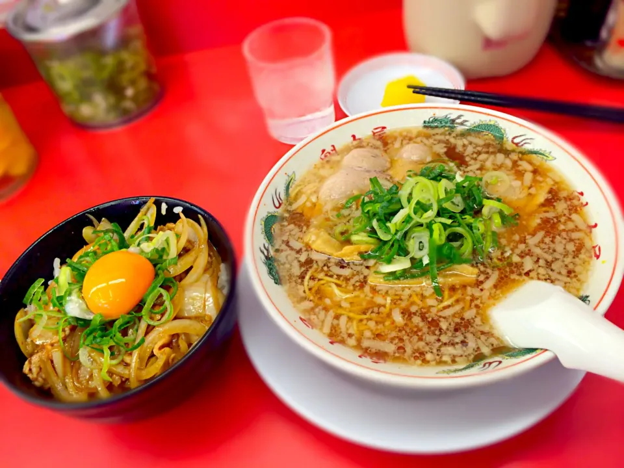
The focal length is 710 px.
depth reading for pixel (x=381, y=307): 37.8 centimetres
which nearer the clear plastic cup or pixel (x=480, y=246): pixel (x=480, y=246)
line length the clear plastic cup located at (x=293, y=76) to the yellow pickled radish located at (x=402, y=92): 8.4 centimetres
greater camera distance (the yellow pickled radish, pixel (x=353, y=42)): pixel (x=353, y=42)
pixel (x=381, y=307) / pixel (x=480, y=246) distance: 6.5 centimetres
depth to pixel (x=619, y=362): 30.7 centimetres
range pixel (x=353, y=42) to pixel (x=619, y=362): 39.6 centimetres
